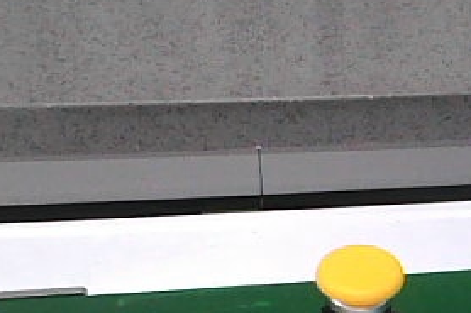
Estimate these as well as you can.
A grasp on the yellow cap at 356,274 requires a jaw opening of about 37 millimetres.
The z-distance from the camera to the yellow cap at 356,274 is 353 millimetres.
